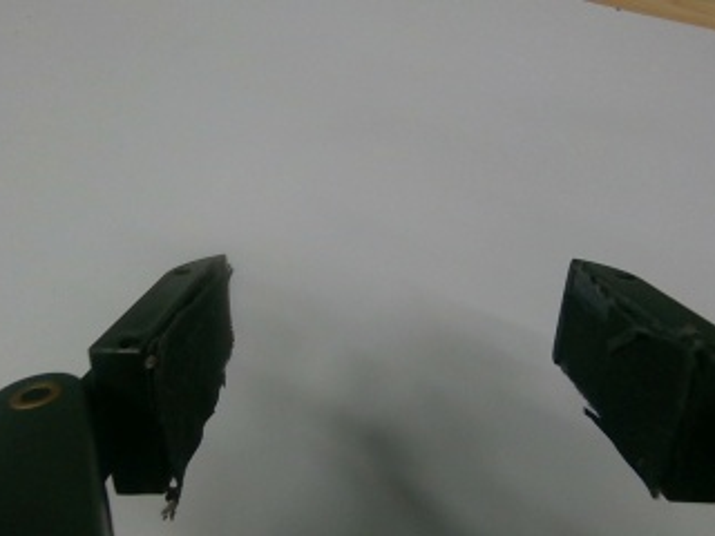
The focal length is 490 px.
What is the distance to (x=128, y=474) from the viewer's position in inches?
2.79

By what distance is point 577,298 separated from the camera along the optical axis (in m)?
0.09

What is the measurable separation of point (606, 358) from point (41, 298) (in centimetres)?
16.8

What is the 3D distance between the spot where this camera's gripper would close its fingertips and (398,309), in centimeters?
5.5

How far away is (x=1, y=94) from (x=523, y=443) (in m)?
0.27

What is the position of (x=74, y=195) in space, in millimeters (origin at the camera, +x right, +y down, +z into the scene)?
(-111, -29, 188)

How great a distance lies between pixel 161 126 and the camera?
21.4cm

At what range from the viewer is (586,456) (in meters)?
0.14

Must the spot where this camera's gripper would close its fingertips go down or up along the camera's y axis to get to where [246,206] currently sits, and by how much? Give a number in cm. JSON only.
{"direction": "up", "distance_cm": 3.0}

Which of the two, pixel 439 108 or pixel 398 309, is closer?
pixel 398 309

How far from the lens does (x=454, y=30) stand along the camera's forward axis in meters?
0.27

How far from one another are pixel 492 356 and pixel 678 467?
0.09 metres

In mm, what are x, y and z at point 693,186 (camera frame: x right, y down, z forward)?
(143, -35, 209)

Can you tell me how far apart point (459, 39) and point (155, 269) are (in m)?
0.20

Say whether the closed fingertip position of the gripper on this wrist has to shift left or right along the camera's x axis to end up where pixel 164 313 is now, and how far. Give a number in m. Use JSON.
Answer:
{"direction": "left", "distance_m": 0.036}

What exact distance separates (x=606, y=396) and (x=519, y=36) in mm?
245

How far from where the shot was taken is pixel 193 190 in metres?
0.19

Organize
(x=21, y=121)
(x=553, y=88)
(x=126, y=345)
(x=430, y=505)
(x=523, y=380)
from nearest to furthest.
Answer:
(x=126, y=345) < (x=430, y=505) < (x=523, y=380) < (x=21, y=121) < (x=553, y=88)

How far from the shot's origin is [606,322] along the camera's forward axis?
0.275 feet

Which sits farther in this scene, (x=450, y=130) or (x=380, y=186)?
(x=450, y=130)

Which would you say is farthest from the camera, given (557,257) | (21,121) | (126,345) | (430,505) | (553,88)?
(553,88)

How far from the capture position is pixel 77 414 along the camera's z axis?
61 mm

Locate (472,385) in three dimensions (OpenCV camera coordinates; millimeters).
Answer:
(36, 36, 152)

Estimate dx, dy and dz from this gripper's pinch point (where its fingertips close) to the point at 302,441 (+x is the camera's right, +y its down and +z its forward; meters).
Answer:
(-0.022, 0.043, 0.026)

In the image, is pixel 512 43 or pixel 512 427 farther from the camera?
pixel 512 43

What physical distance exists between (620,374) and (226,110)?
197mm

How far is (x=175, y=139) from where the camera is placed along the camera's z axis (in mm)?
209
